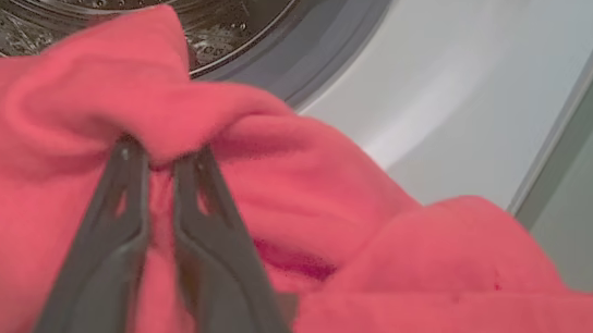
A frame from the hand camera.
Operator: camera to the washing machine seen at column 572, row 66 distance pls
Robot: 38.1cm
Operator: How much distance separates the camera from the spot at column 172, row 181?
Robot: 9.4cm
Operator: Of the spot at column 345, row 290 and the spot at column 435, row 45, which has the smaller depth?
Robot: the spot at column 345, row 290
